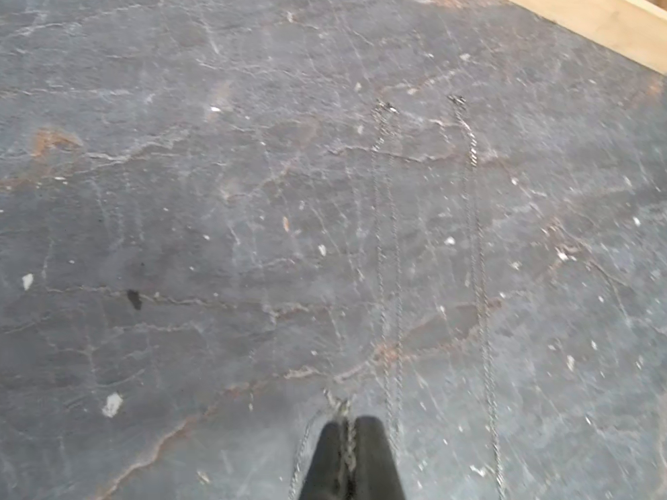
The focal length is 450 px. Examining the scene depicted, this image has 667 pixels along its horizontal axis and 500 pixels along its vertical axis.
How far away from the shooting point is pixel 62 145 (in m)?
0.202

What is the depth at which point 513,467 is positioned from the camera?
22.9 cm

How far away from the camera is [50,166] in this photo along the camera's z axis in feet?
0.655

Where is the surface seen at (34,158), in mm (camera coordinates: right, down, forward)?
(-132, -39, 199)

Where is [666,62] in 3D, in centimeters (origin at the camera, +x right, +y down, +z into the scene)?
(23.6, -12.5, 30.2)

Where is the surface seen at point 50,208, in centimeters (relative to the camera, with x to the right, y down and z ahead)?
(-12.3, -1.8, 19.7)

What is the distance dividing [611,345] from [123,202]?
0.873ft

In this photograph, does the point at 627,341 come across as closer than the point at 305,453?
No

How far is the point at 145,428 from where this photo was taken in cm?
19.3

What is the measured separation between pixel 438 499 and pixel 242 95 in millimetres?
205

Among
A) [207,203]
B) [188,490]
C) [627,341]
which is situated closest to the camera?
[188,490]

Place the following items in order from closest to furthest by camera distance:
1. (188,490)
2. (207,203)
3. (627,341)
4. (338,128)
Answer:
(188,490) < (207,203) < (338,128) < (627,341)

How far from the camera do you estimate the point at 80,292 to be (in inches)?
7.66

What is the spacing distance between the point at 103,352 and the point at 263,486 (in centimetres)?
8.5

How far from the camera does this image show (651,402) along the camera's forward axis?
0.841 feet

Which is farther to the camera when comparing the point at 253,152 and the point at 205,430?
the point at 253,152

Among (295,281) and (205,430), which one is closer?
(205,430)

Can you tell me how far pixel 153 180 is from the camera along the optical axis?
21.0cm

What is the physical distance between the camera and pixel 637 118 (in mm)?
298

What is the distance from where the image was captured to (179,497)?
192mm

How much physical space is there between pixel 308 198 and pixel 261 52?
3.20 inches

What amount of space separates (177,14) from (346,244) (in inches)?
5.68

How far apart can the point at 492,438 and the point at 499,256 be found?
0.282 ft
